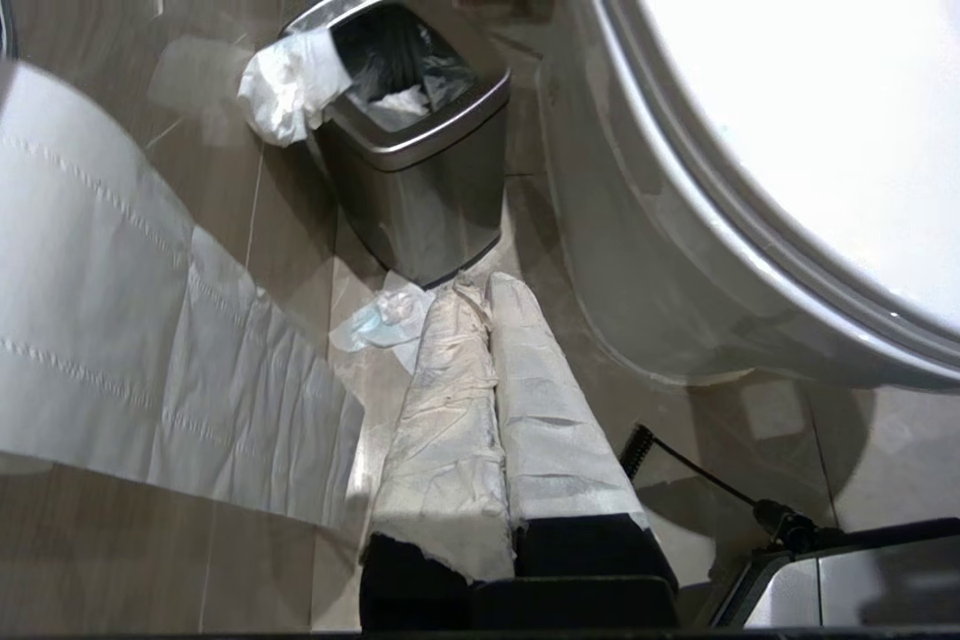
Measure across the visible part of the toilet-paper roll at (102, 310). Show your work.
Real size ~ 9.5 cm
Edges: (74, 465), (133, 144)
Apparent size = sqrt((133 - 74)**2 + (465 - 144)**2) = 326 px
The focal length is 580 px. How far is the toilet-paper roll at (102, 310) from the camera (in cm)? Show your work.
Depth = focal length * real size / apparent size = 580 * 9.5 / 326 = 16.9 cm
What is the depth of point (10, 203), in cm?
14.1
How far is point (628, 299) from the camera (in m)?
0.641
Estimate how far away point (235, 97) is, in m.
0.540
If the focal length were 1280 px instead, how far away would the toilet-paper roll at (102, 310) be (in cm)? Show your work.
Depth = focal length * real size / apparent size = 1280 * 9.5 / 326 = 37.3 cm
